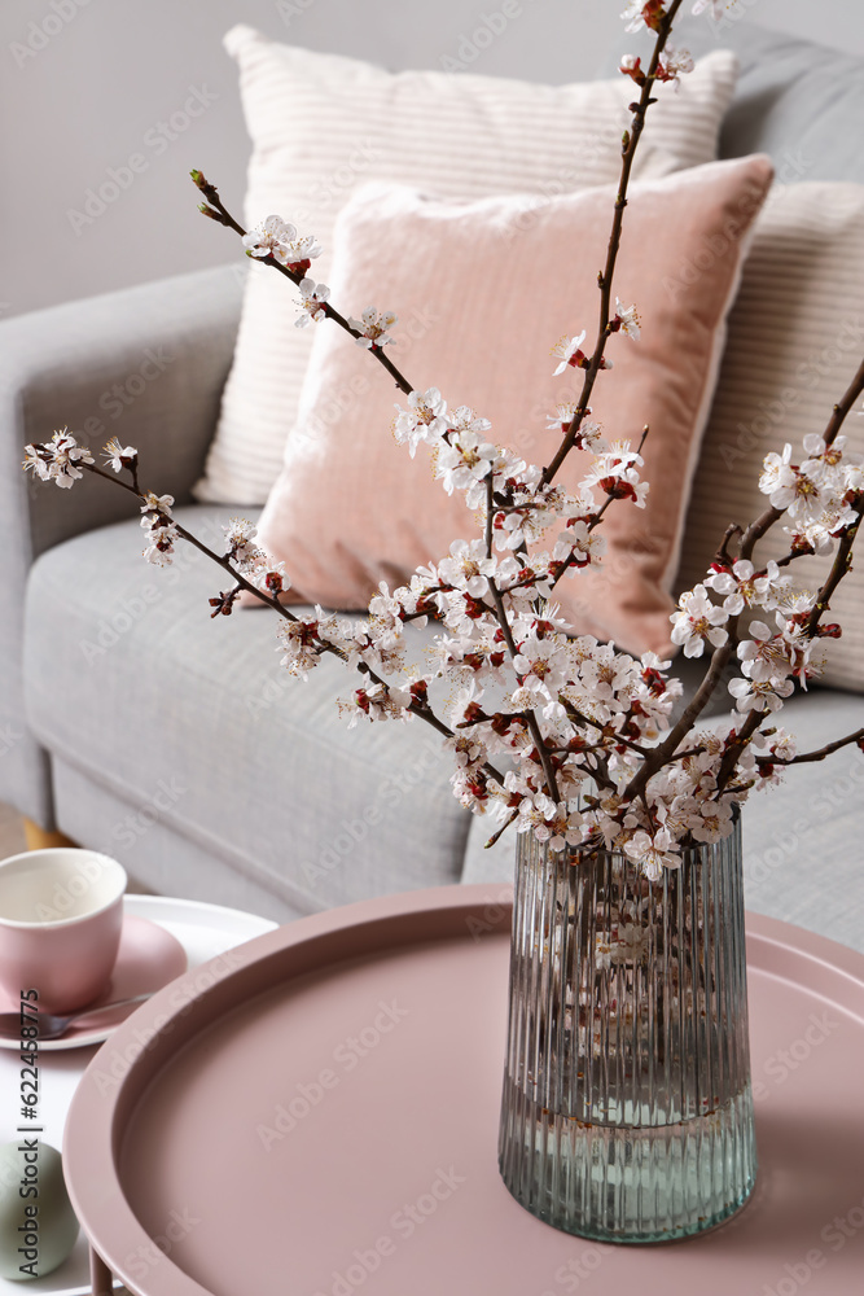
depth difference (the pink velvet pillow @ <508, 370> farther than the ribbed glass vase @ <627, 1045>) ... 0.61 m
nearest to cam (the beige corduroy pillow @ <417, 150>|the point at <573, 52>) ... The beige corduroy pillow @ <417, 150>
the point at <42, 884> z-depth ... 1.41 m
